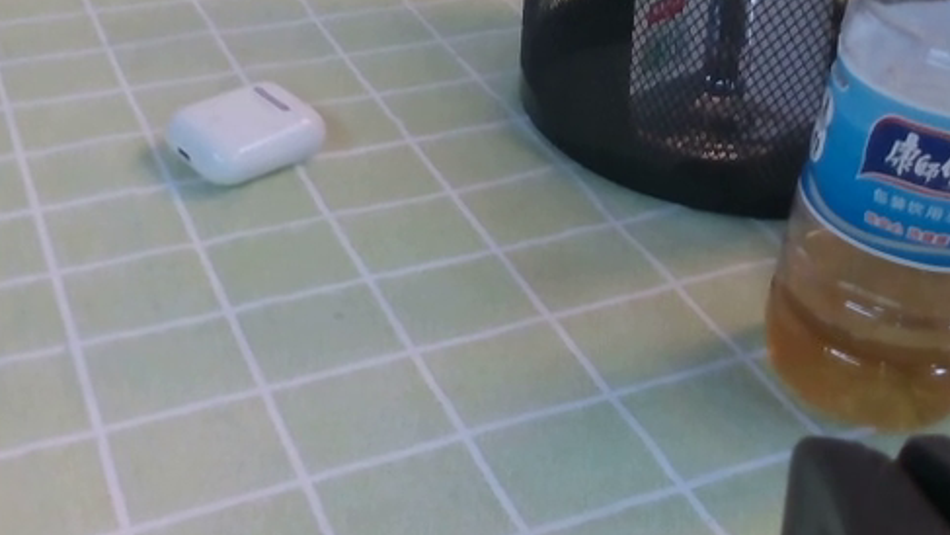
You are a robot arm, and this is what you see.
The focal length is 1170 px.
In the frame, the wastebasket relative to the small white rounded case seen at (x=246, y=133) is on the right.
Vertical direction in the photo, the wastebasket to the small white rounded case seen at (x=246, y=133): down.
